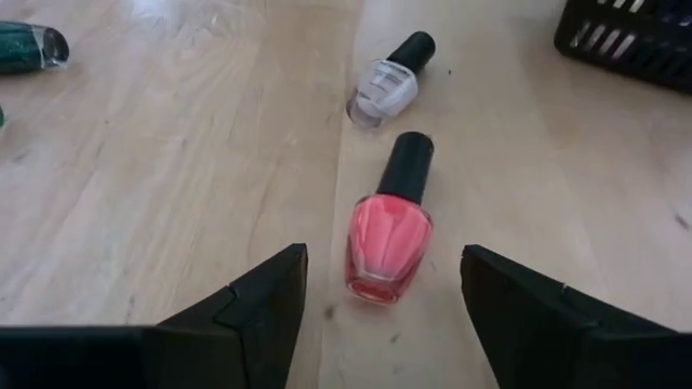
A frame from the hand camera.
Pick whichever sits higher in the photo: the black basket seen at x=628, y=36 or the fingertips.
the black basket seen at x=628, y=36
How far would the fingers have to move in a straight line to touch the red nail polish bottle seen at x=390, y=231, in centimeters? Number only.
1.2
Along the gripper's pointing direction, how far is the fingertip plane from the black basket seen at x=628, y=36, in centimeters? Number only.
8.3
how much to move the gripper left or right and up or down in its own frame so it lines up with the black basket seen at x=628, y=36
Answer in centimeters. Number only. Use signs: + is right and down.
[12.0, -6.9]
